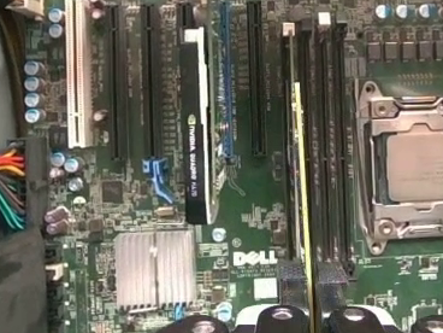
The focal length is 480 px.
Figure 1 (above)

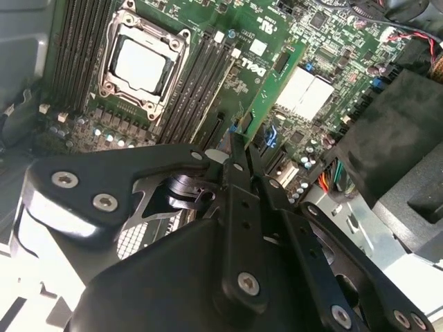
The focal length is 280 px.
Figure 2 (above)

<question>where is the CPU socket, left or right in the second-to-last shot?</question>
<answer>right</answer>
